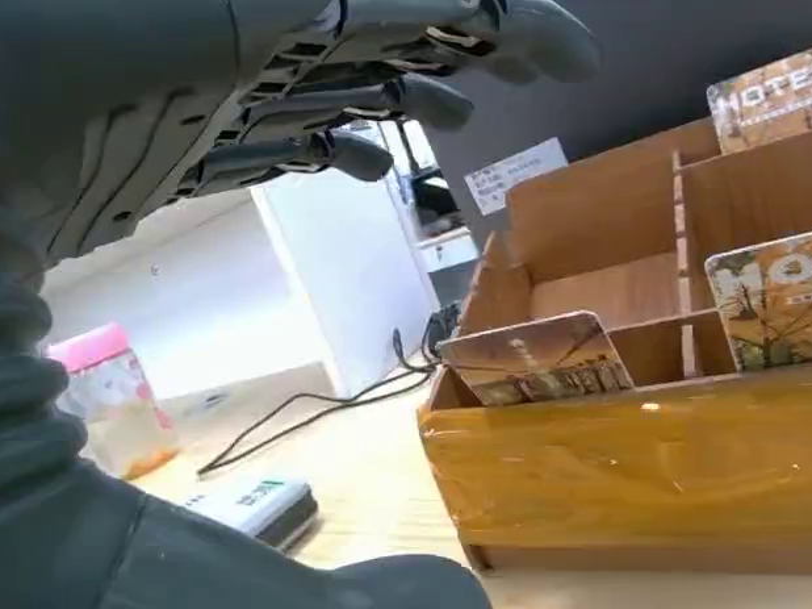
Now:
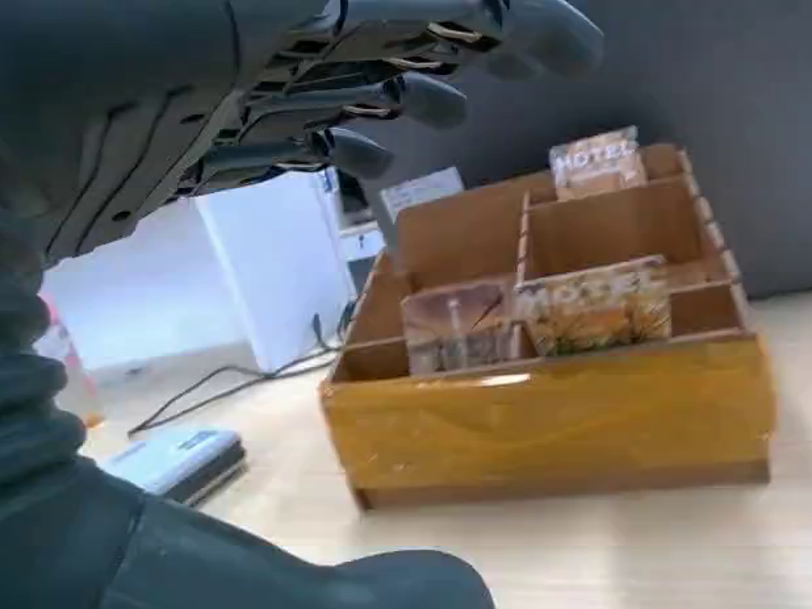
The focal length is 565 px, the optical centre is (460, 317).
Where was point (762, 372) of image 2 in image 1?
out of view
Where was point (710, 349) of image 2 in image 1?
out of view
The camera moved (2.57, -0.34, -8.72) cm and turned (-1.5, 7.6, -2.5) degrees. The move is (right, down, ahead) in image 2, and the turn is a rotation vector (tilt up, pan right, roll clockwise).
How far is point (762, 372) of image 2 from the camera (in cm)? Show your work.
Match in image 1: out of view, so can't triangulate
Depth ≈ 22.5 cm
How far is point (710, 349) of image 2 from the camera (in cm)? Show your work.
Match in image 1: out of view, so can't triangulate
Depth ≈ 22.5 cm
